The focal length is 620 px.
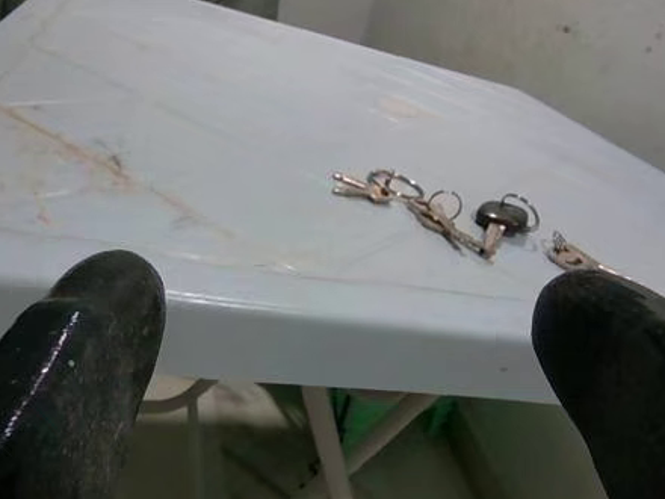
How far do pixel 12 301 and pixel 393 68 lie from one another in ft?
2.324

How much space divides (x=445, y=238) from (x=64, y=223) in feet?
0.736

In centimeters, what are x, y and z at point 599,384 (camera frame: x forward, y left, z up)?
(8.7, -3.7, -1.9)

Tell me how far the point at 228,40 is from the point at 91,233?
500 mm

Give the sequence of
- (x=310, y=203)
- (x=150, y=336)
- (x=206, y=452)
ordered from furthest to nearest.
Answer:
1. (x=206, y=452)
2. (x=310, y=203)
3. (x=150, y=336)

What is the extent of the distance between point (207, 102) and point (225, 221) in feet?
0.641

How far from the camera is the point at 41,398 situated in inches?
2.41

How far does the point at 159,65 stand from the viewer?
1.729ft

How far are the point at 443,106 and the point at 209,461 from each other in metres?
0.695

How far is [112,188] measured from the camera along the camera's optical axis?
310 mm

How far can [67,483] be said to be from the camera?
2.59 inches

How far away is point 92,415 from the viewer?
71 mm

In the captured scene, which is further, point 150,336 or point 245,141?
point 245,141

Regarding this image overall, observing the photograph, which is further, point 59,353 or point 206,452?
point 206,452

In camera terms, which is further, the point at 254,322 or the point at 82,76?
the point at 82,76

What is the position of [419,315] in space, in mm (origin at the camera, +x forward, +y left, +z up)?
(297, -42, -31)

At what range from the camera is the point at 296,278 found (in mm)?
291

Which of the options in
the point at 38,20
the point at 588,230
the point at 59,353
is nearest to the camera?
the point at 59,353

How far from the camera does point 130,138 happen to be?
372 millimetres

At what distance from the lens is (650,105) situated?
37.52 inches

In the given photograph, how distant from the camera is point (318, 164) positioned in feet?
1.406

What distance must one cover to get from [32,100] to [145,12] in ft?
1.221

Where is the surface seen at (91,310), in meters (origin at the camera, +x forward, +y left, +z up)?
(0.076, 0.030, -0.008)
